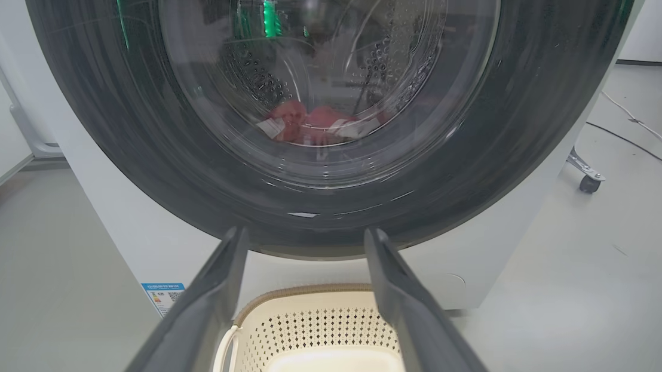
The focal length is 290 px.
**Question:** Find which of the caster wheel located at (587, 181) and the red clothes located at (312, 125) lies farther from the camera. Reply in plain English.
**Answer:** the caster wheel

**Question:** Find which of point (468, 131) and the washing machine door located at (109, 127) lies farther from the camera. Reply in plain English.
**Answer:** point (468, 131)

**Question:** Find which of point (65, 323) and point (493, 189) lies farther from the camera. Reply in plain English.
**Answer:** point (65, 323)

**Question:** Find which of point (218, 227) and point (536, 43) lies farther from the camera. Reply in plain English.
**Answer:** point (218, 227)

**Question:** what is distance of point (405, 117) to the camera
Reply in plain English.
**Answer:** Around 35.3 centimeters.

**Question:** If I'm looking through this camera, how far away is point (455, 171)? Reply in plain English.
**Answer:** It's roughly 31.0 centimeters from the lens.

